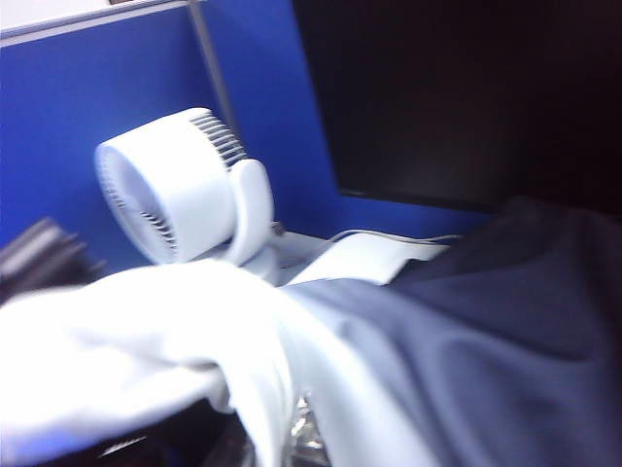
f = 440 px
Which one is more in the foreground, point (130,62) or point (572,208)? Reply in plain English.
Point (572,208).
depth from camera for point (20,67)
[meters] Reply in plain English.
Point (20,67) sits about 0.653 m away.
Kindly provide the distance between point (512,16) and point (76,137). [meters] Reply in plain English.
My estimate is 0.673 m.
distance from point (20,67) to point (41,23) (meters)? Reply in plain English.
They're about 0.078 m apart.
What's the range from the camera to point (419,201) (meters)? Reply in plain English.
That's 0.474 m.
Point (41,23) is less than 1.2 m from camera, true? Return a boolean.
true
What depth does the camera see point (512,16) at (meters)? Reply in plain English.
It's about 0.323 m away.
